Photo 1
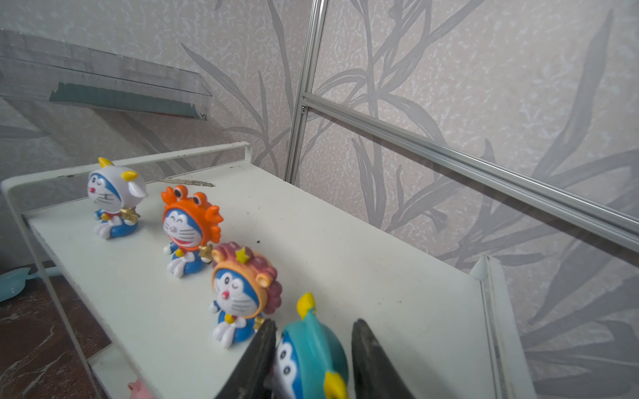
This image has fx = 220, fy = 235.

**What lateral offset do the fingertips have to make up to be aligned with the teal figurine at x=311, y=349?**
0.1 centimetres to the right

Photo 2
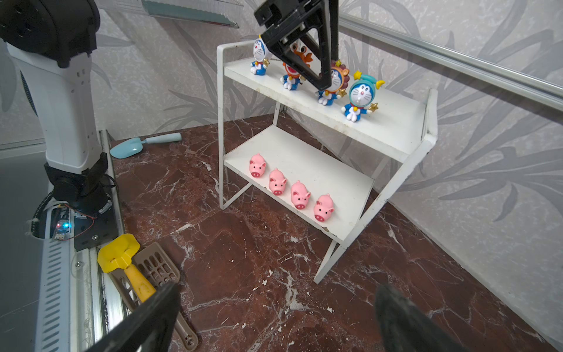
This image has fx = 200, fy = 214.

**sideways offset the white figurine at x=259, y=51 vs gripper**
1.8 centimetres to the left

